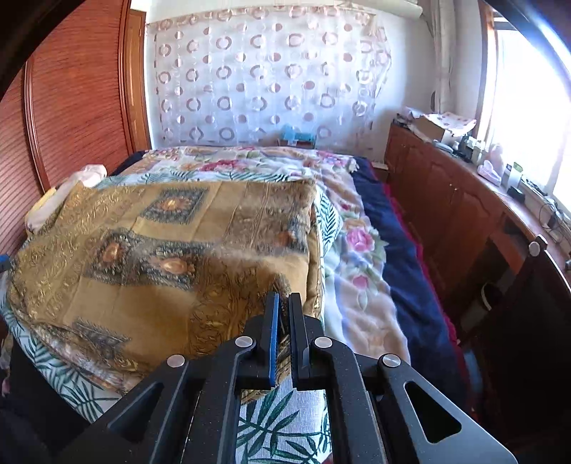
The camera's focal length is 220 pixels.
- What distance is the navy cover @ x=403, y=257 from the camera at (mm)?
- 678 millimeters
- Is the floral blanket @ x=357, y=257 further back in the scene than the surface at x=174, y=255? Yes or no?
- yes
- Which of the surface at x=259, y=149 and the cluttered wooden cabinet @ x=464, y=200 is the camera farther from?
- the surface at x=259, y=149
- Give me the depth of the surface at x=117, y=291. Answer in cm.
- 20.0 centimeters
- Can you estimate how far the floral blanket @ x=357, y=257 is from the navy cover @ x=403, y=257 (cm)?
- 17.9 centimeters
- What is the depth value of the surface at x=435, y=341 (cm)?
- 42.2 centimeters
